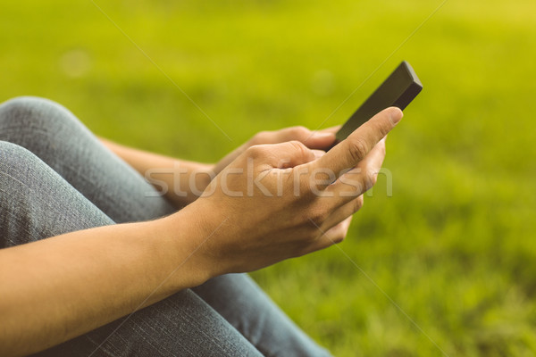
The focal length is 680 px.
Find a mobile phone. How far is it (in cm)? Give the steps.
Location: (385, 98)
Edge pixels: (335, 136), (415, 74)
Span in the image = √((415 - 335)² + (136 - 74)²) = 101 px
Physical span ≈ 7.8 cm
Depth = focal length × physical span / span in the image = 680 × 7.8 / 101 = 52.5 cm
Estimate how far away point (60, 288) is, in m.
0.413
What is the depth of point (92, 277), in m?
0.424
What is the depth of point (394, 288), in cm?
76.1
